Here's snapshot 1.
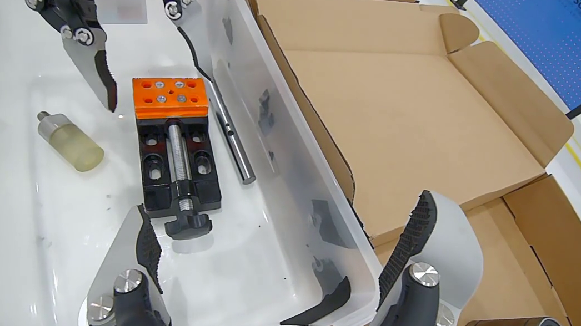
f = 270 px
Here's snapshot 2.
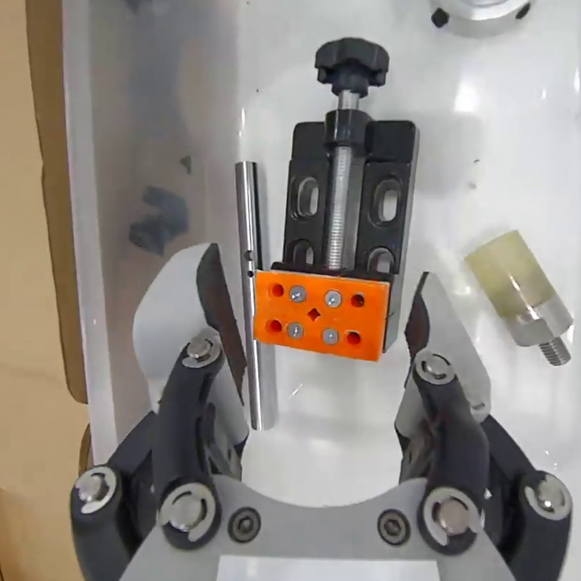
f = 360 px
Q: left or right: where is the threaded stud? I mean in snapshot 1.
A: Left
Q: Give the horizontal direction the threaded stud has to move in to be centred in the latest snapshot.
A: Left
